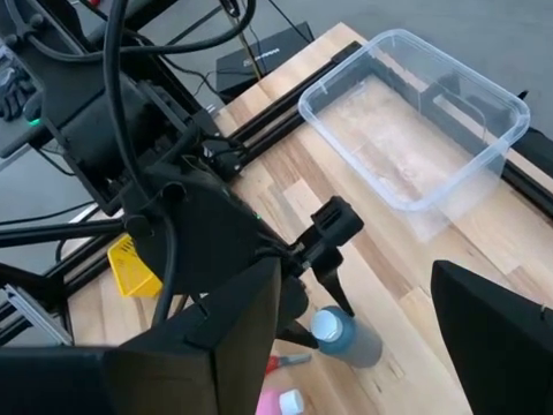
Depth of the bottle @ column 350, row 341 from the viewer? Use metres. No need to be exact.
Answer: Roughly 0.37 m.
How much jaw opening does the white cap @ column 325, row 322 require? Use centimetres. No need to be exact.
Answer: Looks like 3 cm.
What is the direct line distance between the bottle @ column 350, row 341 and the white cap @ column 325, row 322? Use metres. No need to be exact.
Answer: I'd say 0.03 m.
